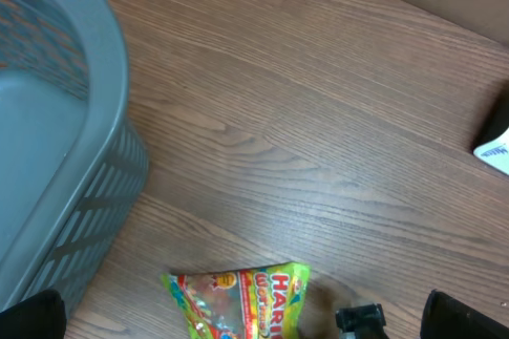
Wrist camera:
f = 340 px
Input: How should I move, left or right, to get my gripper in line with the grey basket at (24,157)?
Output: Left
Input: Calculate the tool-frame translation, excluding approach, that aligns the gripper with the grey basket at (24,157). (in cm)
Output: 27.7 cm left and 8.0 cm down
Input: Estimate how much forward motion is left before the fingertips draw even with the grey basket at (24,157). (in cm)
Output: About 33.4 cm
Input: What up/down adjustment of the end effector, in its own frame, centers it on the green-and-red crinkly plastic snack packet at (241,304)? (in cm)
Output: 21.6 cm down
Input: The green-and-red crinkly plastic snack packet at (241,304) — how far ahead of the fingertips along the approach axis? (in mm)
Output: About 221 mm
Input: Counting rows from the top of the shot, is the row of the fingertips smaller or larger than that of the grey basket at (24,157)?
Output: Larger
